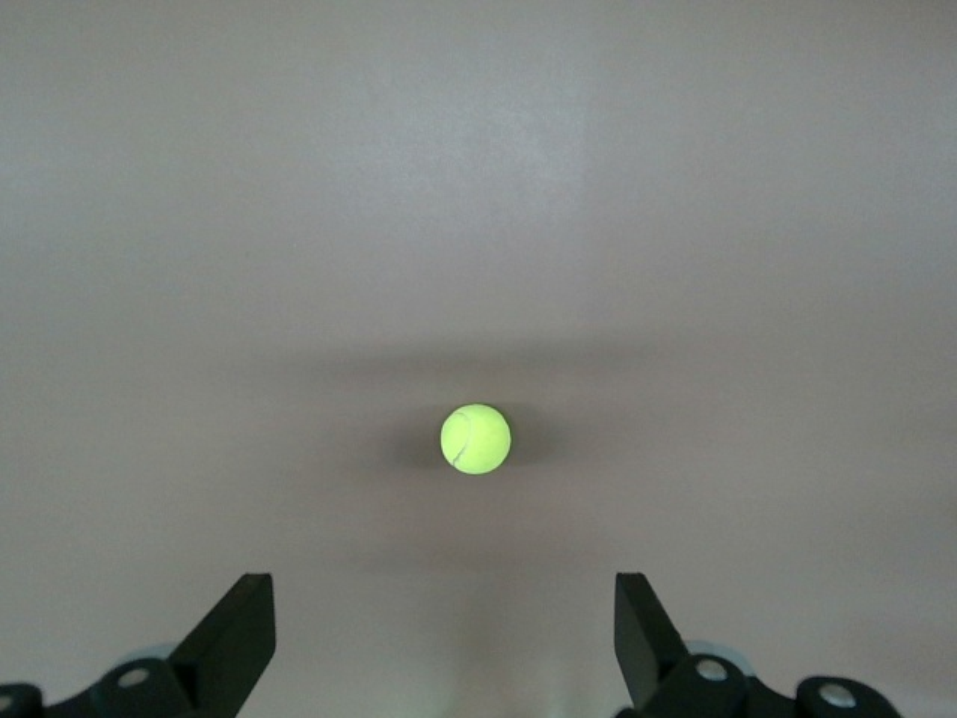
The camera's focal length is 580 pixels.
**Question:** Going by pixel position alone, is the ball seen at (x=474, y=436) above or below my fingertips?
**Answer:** Above.

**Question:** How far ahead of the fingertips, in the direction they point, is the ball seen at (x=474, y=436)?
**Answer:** 344 mm.

